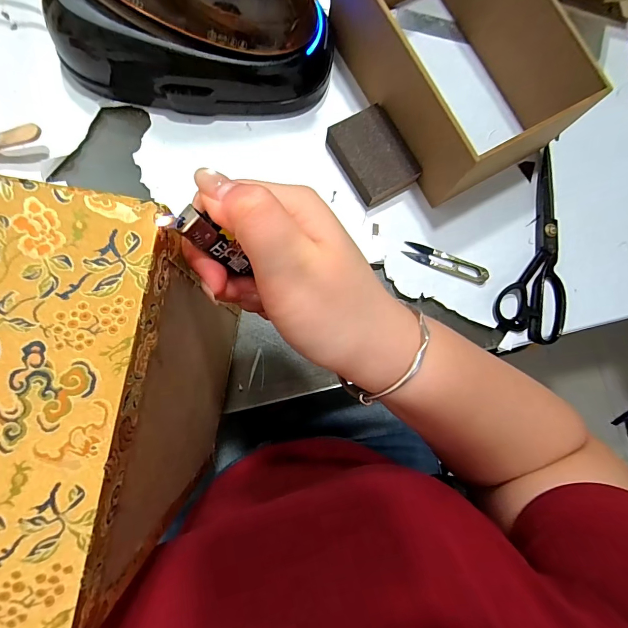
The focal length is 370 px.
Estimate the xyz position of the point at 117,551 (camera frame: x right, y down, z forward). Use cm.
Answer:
(-8.5, 10.3, 16.1)

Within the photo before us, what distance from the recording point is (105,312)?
141mm

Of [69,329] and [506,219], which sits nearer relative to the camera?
[69,329]

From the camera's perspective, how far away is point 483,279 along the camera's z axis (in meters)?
0.43

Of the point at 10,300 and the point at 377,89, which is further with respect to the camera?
the point at 377,89

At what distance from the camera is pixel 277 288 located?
0.15m

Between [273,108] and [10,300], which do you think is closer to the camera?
[10,300]

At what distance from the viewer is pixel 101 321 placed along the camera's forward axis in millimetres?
141

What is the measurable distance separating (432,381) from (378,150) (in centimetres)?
31.9

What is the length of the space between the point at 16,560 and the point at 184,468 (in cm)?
14.0

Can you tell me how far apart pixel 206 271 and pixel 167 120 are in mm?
357

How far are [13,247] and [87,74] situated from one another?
0.38m

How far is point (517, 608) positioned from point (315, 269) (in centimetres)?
18.2

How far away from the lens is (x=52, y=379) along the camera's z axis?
5.38 inches

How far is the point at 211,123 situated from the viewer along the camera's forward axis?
1.430ft

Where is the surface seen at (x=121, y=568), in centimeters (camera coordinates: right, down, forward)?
(-8.8, 11.6, 17.0)

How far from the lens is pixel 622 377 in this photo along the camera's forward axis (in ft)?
3.84

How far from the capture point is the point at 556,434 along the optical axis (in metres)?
0.27

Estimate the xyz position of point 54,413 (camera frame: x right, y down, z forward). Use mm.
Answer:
(-95, 36, 135)

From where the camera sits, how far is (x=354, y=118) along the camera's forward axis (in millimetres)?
426

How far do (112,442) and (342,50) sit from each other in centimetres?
48.8
